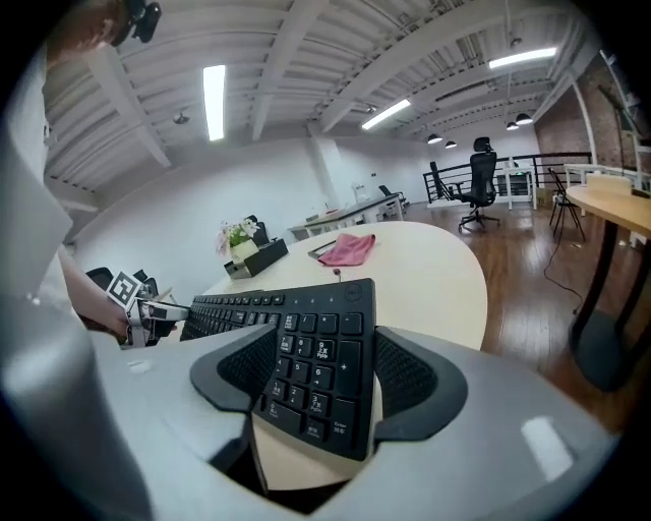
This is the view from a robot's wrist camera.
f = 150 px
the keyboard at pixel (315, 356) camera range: 10 cm
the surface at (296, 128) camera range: 278 cm
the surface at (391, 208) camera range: 409 cm
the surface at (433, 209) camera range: 334 cm
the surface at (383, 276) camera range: 27 cm
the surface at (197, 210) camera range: 211 cm
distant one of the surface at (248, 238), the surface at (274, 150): the surface at (274, 150)
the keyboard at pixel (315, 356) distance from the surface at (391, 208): 463 cm
